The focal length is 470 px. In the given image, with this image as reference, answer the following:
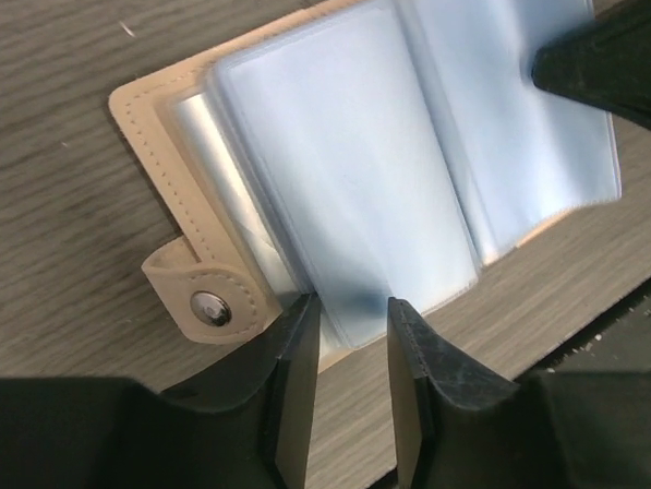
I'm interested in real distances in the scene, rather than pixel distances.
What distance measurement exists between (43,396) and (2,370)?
0.117 meters

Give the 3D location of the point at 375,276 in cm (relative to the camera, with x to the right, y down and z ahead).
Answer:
(1.6, 1.0, 15.1)

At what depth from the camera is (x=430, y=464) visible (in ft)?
0.208

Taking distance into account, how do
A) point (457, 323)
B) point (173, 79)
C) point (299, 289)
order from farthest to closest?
1. point (457, 323)
2. point (299, 289)
3. point (173, 79)

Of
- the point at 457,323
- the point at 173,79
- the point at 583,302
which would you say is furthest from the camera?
the point at 583,302

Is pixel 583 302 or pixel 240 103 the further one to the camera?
pixel 583 302

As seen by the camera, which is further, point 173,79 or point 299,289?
point 299,289

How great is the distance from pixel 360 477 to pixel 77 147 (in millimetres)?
148

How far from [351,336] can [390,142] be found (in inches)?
2.49

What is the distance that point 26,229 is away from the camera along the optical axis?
0.124 m

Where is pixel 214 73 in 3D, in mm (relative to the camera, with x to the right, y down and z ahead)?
(-29, -45, 126)

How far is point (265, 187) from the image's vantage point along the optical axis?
0.134 m

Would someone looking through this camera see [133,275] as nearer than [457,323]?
Yes

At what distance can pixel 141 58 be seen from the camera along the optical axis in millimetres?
125

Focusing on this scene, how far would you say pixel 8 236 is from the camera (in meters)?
0.123

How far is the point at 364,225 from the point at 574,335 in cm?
12.9

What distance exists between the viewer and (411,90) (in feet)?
0.466

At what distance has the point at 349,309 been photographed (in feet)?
0.495

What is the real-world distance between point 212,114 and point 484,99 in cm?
8.6

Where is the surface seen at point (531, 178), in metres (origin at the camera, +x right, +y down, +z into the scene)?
(0.074, -0.024, 0.164)

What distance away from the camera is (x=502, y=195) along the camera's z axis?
0.162m

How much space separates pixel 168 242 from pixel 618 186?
0.170 meters

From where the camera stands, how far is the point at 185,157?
0.429ft
